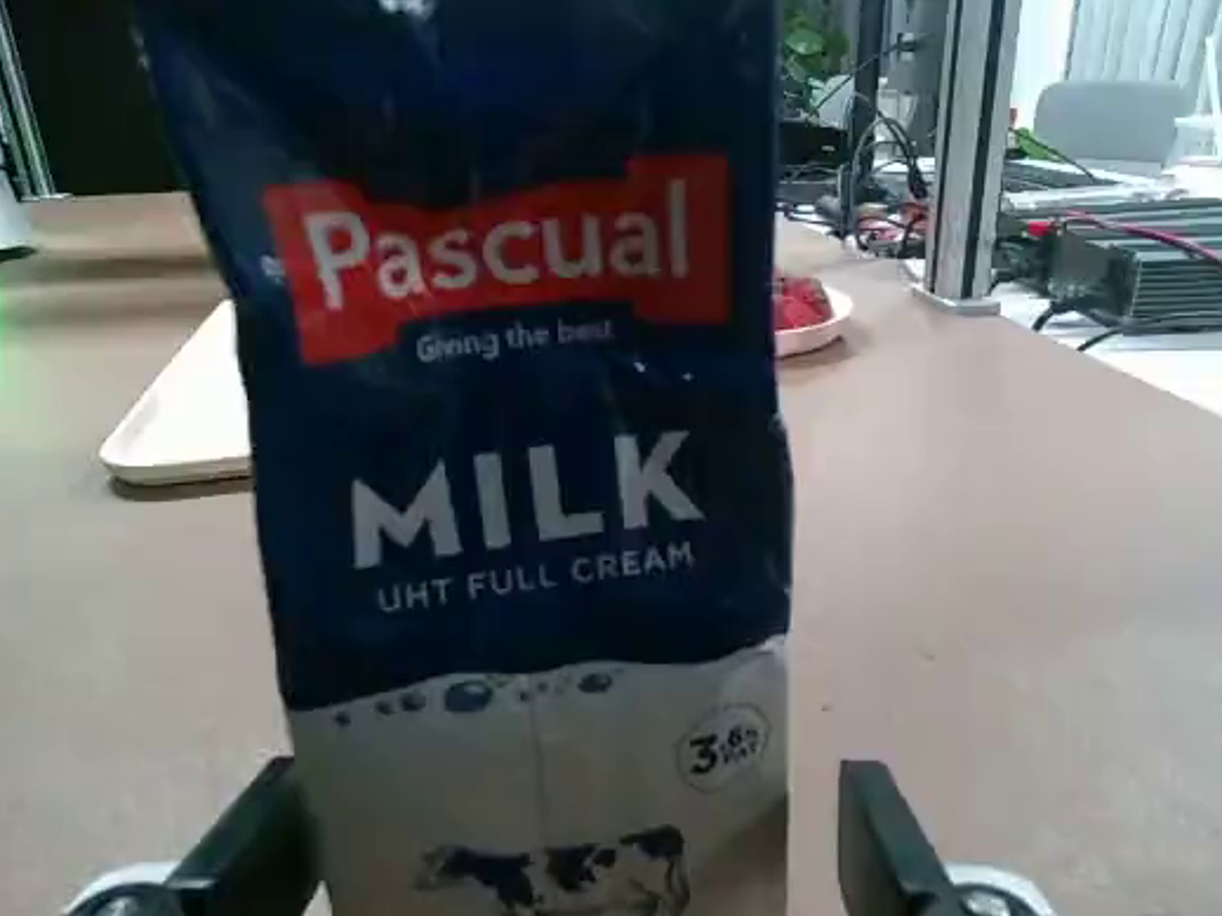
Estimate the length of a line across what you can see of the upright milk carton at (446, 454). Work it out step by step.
Physical size ~ 6.5 cm
Edge pixels: (256, 457), (788, 449)
Size in the image = sqrt((788 - 256)**2 + (457 - 449)**2) = 532 px
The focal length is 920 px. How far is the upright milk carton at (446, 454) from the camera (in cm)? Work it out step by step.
Distance from the camera = focal length * physical size / size in the image = 920 * 6.5 / 532 = 11.2 cm
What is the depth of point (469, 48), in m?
0.09
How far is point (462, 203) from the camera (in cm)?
10.0
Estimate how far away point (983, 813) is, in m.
0.24
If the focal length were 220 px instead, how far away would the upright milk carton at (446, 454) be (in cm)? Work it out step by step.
Distance from the camera = focal length * physical size / size in the image = 220 * 6.5 / 532 = 2.7 cm
